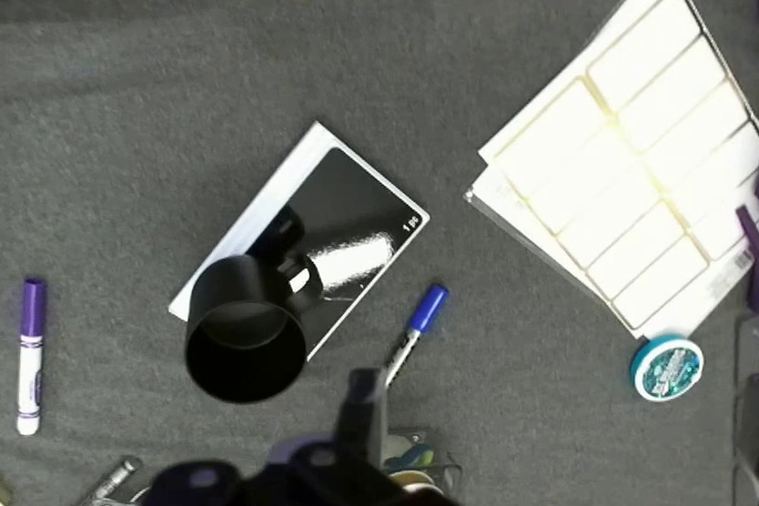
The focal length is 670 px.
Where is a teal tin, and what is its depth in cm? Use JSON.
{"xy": [666, 369], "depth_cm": 74.5}
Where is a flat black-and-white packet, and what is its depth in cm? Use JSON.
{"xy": [345, 199], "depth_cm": 54.5}
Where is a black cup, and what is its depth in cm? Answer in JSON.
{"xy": [232, 285], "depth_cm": 47.1}
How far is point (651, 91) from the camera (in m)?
0.592
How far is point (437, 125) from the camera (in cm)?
55.2
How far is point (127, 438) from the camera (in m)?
0.600
